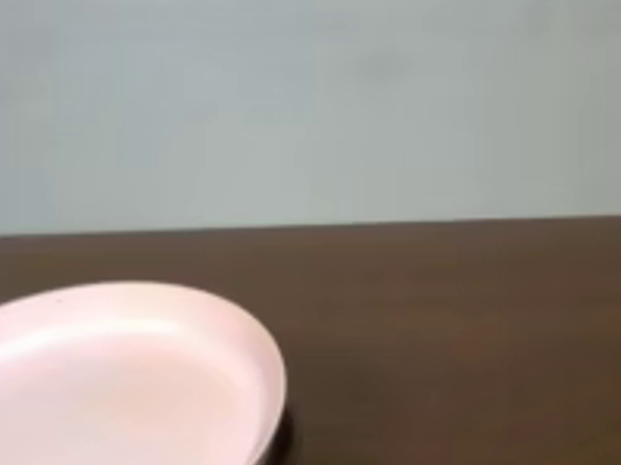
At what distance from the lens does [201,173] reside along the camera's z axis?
0.65 metres

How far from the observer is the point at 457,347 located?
1.596 feet

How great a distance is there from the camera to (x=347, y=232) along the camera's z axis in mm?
634

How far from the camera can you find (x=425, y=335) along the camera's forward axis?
1.641 ft

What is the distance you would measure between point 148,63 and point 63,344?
21.0cm

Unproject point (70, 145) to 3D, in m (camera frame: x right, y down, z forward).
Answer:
(-0.146, -0.052, 0.658)

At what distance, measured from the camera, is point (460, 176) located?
2.023 ft

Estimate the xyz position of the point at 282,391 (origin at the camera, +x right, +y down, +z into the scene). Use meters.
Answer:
(-0.010, 0.063, 0.403)

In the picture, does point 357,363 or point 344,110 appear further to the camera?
point 344,110

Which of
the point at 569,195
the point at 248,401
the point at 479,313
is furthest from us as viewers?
the point at 569,195

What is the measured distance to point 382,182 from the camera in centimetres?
62.8

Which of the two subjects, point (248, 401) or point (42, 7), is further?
point (42, 7)

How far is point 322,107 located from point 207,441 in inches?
10.19

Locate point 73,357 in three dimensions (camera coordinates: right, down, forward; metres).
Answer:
(-0.107, 0.058, 0.478)

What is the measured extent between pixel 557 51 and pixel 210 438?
30.3 cm

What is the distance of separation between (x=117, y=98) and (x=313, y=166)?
124 millimetres

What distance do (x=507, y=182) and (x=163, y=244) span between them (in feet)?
0.71

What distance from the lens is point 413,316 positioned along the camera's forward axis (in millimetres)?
519

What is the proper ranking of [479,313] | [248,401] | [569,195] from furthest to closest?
[569,195]
[479,313]
[248,401]

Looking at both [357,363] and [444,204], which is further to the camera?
[444,204]

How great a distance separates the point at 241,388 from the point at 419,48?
24.8 centimetres

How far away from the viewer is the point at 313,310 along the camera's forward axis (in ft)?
1.77

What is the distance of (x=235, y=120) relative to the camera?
2.066 feet
